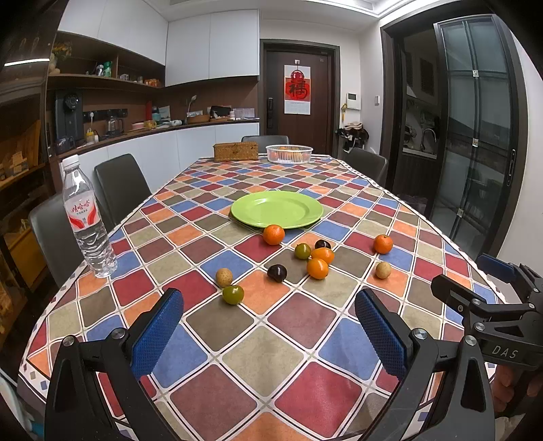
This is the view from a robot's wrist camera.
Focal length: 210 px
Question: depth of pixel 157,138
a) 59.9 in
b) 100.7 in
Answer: a

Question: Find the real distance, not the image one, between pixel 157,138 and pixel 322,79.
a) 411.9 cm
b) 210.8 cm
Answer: b

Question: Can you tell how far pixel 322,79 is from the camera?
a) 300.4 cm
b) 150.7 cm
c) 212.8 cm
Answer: c

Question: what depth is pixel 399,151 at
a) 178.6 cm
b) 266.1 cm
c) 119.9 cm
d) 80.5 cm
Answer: a

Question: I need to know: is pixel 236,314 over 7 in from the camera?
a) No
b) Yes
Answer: b

